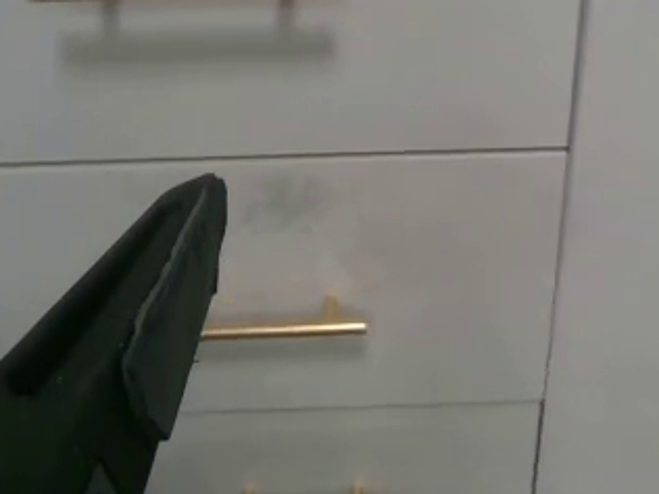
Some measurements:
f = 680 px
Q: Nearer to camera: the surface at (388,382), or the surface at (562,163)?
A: The surface at (562,163).
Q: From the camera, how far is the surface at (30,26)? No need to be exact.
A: 0.38 m.
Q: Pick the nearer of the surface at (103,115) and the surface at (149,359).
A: The surface at (149,359).
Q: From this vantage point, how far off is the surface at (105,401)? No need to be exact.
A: 0.09 m.
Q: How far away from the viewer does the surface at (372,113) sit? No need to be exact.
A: 0.40 m.
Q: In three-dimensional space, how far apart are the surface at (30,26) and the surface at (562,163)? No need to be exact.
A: 0.31 m.
